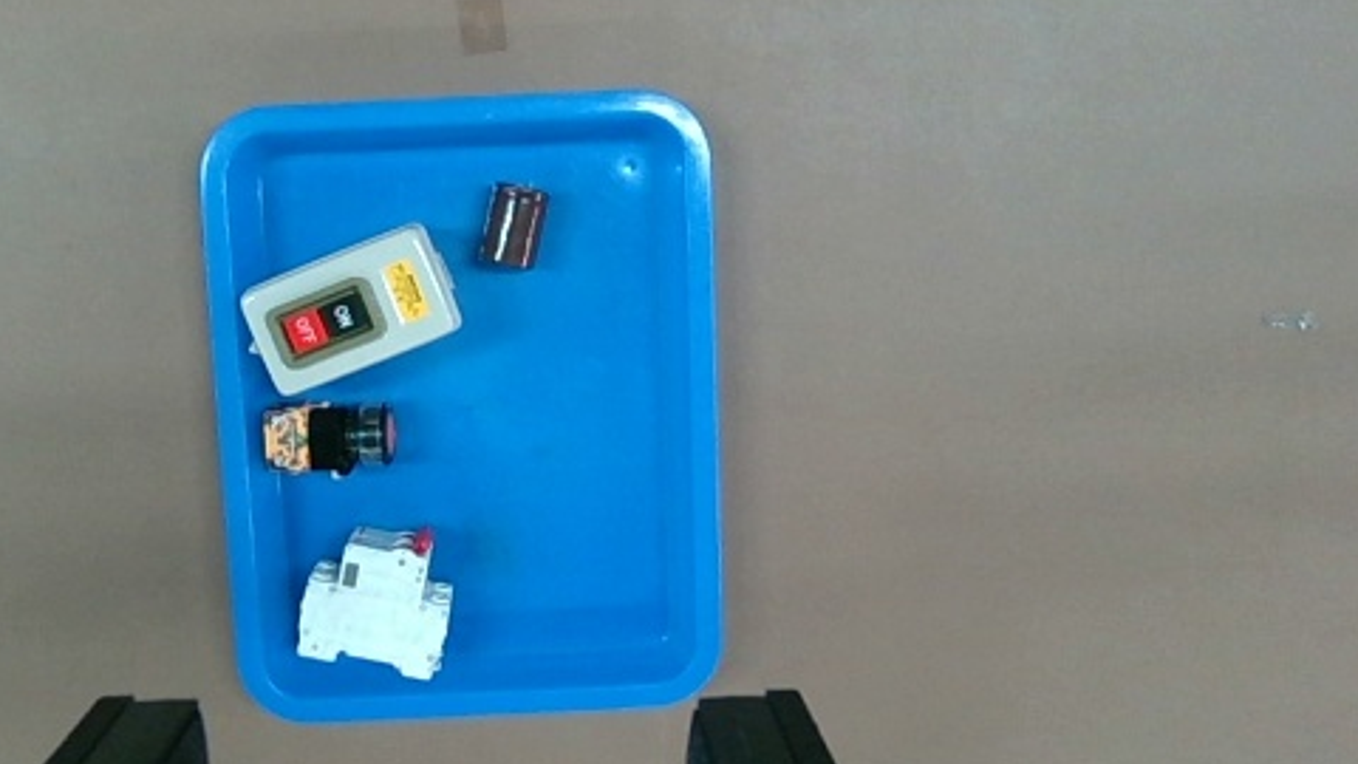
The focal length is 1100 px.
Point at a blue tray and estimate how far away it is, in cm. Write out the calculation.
Pixel: (555, 454)
Edge pixels: (452, 99), (478, 715)
Apparent size = √((478 − 452)² + (715 − 99)²) = 617 px
Real size ≈ 33.1 cm
Distance from the camera = focal length × real size ÷ apparent size = 1100 × 33.1 ÷ 617 = 59.0 cm
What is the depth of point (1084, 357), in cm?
61.1
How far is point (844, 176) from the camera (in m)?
0.60
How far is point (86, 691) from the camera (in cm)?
62.7
